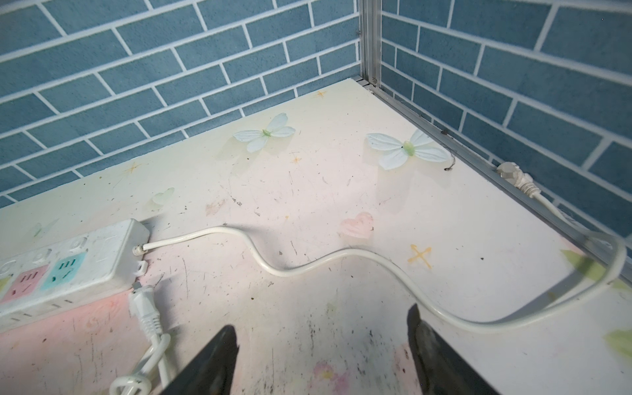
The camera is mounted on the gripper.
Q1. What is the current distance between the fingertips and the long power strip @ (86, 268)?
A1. Around 284 millimetres to the long power strip @ (86, 268).

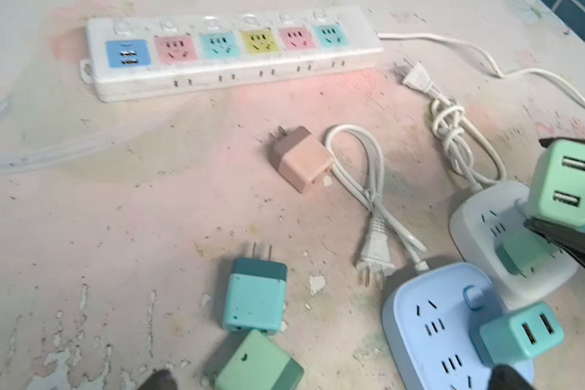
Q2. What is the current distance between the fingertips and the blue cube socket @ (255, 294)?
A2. Around 201 millimetres to the blue cube socket @ (255, 294).

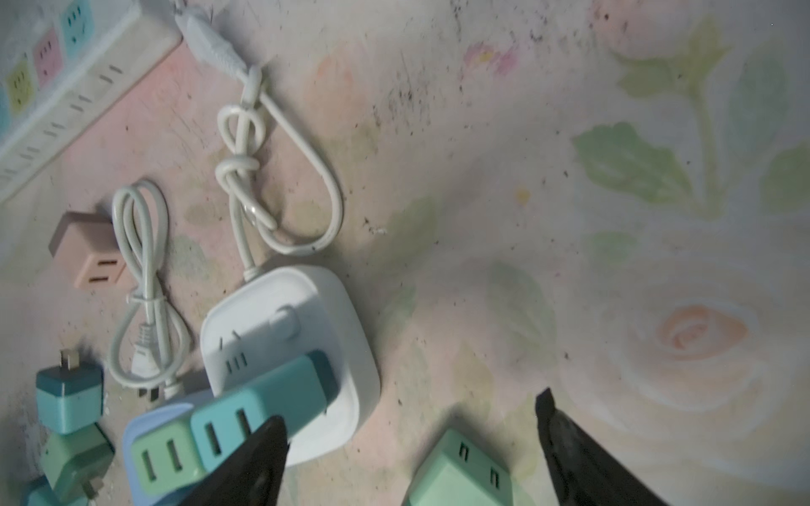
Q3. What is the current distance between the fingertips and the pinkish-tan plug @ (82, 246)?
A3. Around 305 millimetres to the pinkish-tan plug @ (82, 246).

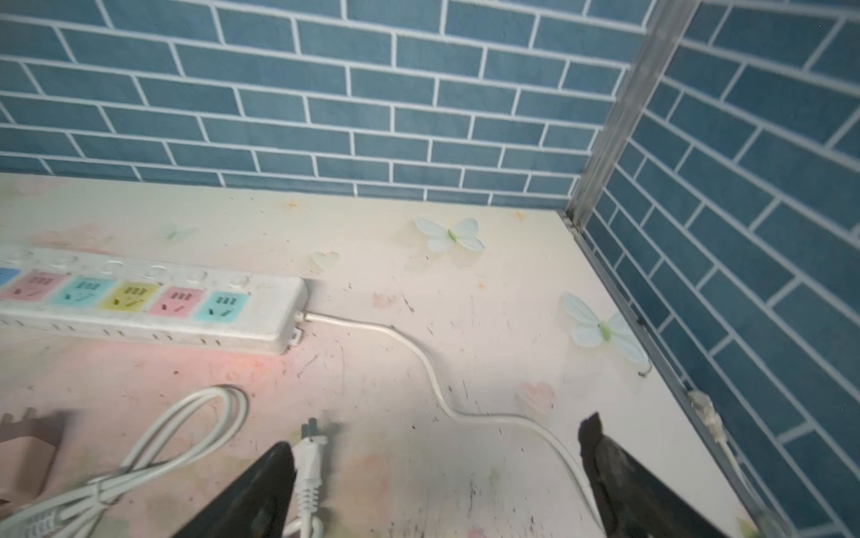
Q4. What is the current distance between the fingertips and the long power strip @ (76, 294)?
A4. Around 390 millimetres to the long power strip @ (76, 294).

